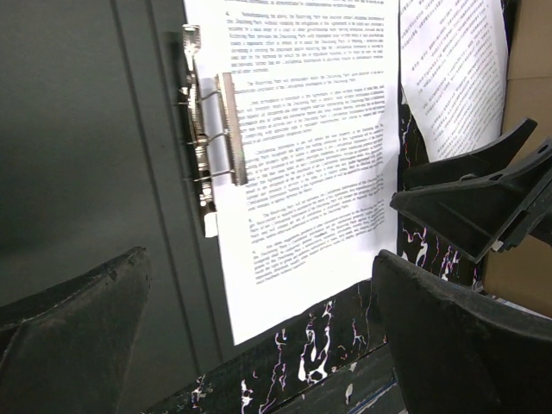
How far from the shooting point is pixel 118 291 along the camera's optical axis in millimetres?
116

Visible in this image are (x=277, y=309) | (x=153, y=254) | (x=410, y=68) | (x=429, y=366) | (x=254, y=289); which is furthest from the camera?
(x=410, y=68)

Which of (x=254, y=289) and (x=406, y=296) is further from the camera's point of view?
(x=254, y=289)

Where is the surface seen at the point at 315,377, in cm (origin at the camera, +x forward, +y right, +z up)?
(36.5, 3.9, -16.8)

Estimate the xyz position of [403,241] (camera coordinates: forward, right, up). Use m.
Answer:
(0.417, 0.141, -0.038)

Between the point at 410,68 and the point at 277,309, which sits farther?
the point at 410,68

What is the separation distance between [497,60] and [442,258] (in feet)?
0.846

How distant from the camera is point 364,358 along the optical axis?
41.9 centimetres

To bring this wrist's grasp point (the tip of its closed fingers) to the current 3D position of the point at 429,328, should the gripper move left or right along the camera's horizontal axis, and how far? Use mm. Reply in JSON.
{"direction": "right", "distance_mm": 47}

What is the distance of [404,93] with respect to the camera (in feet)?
1.198

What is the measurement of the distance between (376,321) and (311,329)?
104 mm

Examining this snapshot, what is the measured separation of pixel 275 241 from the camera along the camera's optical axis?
0.971 feet

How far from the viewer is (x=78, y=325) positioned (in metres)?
0.090

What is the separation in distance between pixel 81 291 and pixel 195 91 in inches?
6.54

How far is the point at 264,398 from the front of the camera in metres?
0.326

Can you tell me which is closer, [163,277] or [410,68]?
[163,277]

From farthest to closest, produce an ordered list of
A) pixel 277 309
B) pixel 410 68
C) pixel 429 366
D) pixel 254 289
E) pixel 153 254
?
pixel 410 68 → pixel 277 309 → pixel 254 289 → pixel 153 254 → pixel 429 366

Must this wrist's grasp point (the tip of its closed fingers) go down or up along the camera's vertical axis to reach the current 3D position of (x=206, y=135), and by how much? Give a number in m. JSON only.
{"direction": "up", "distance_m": 0.065}

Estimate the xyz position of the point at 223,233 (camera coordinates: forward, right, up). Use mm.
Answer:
(265, -37, -19)

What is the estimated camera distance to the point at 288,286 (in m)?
0.315

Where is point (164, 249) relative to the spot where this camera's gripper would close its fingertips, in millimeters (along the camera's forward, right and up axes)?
(90, -66, -8)

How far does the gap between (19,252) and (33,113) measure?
7.2 centimetres

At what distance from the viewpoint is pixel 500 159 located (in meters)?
0.346

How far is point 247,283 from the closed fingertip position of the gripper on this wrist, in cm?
14.4

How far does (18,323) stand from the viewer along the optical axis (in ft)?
0.238

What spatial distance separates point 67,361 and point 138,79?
167 mm
